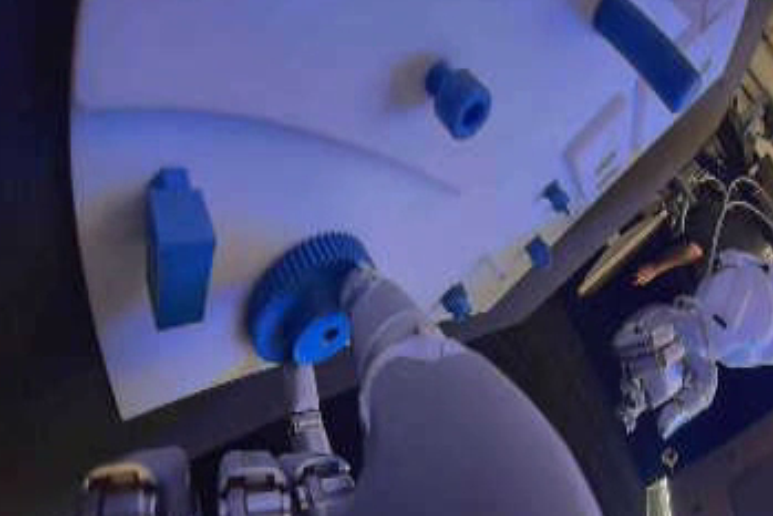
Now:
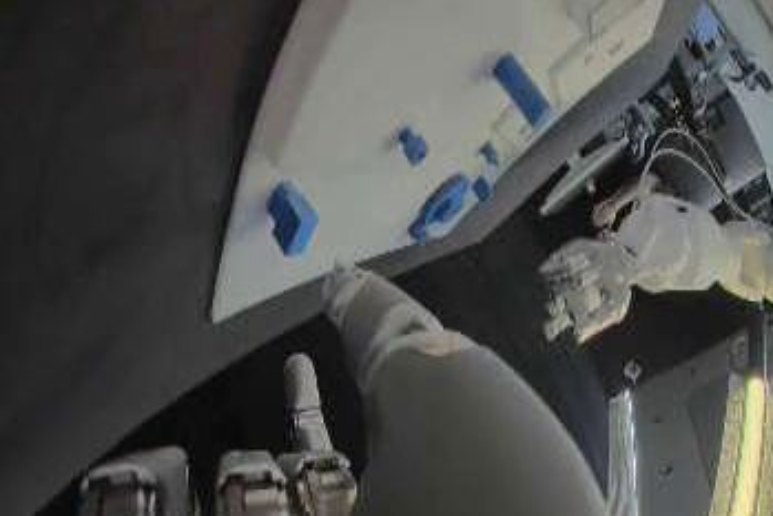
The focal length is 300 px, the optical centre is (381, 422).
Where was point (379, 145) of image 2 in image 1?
[380, 97]
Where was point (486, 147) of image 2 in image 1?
[551, 188]
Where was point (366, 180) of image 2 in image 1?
[369, 199]
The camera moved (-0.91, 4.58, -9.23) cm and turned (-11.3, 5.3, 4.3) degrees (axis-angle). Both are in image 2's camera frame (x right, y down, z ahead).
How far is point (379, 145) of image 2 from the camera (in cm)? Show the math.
In image 1: (380, 97)
Lens distortion: too large to triangulate
Estimated depth ≈ 13.4 cm
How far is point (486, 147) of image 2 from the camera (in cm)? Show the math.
In image 1: (551, 188)
Lens distortion: too large to triangulate
Estimated depth ≈ 23.8 cm
